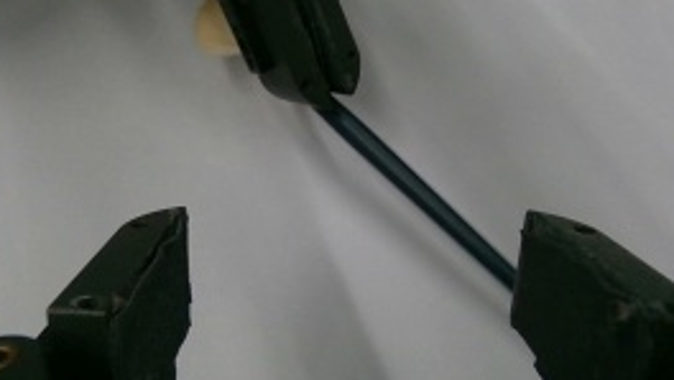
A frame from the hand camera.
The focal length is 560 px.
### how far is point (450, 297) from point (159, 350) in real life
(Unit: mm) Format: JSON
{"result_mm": 108}

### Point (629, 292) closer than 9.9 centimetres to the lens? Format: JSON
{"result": true}

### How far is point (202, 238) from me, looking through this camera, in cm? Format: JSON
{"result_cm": 18.0}

